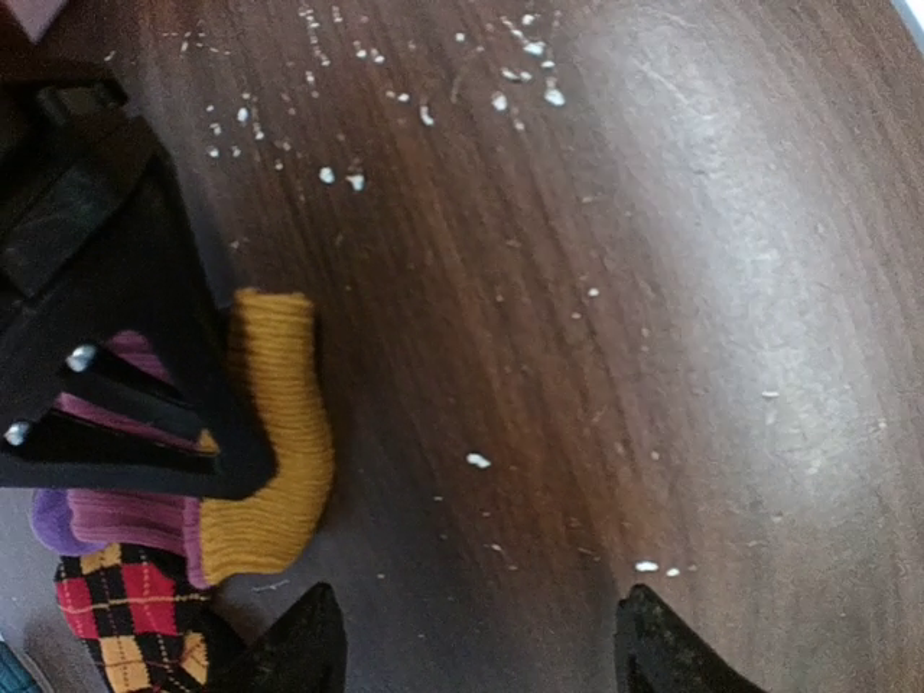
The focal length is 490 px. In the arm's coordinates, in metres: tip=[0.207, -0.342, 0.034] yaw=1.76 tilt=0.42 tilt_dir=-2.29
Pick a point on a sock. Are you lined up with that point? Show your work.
Sock: pixel (149, 631)
Where the gripper would land: (507, 558)
Offset right in the image: about -0.146 m
Offset up in the image: about -0.065 m
Image right, in the arm's axes = (cos(yaw), sin(yaw)) = (cos(1.76), sin(1.76)) = (-0.188, 0.982)
Image up, in the arm's axes = (-sin(yaw), cos(yaw)) = (-0.982, -0.188)
Move = offset right * image right + offset up * image up = -0.146 * (-0.188, 0.982) + (-0.065) * (-0.982, -0.188) = (0.091, -0.131) m
New position = tip + move = (0.207, -0.342) + (0.091, -0.131) = (0.298, -0.473) m
Length of the move = sqrt(0.091^2 + (-0.131)^2) = 0.160 m
Lined up (within 0.02 m)? 0.160 >= 0.02, so no
